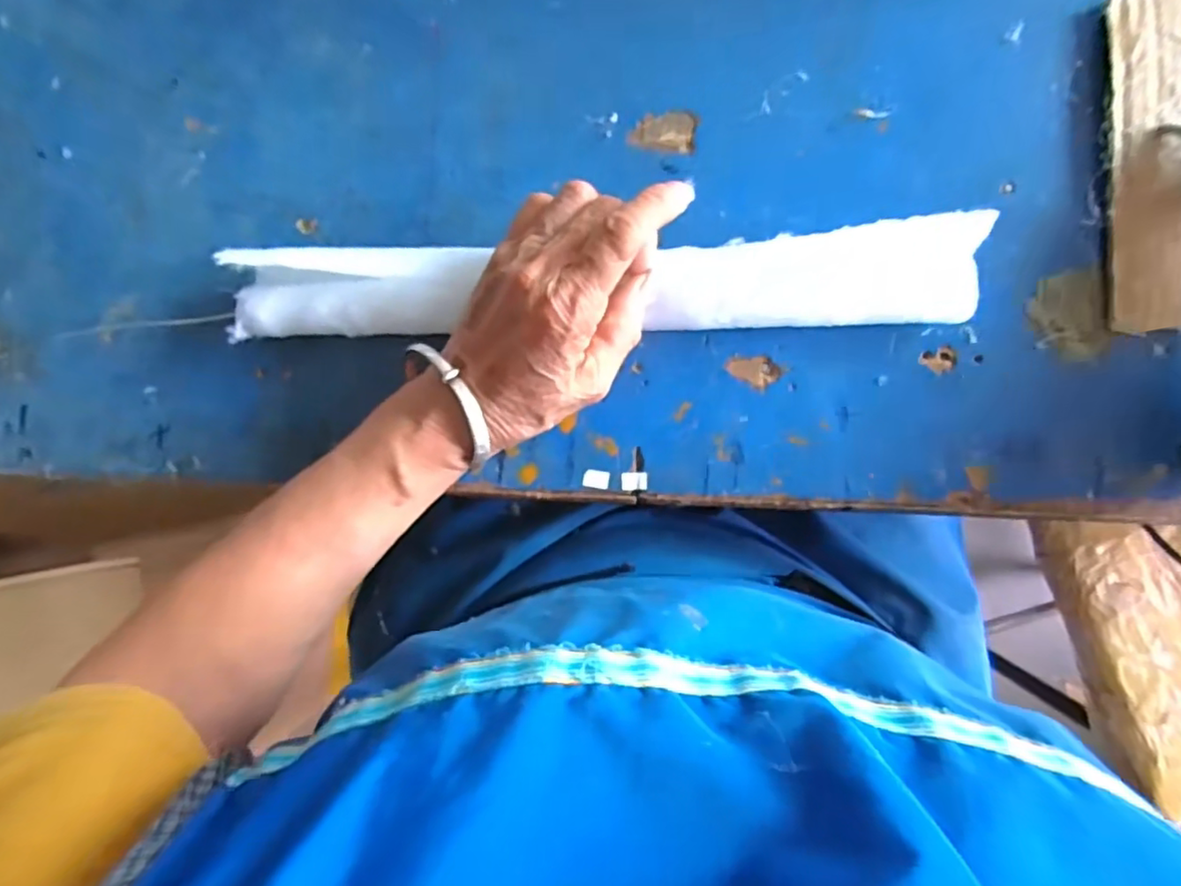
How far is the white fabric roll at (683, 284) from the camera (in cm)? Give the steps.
Edge pixels: (240, 289), (976, 269)
Actual size ≈ 33.2 cm
Apparent size = sqrt((976 - 240)^2 + (289 - 269)^2) = 736 px
Focal length ≈ 610 px
Depth = focal length * actual size / apparent size = 610 * 33.2 / 736 = 27.5 cm
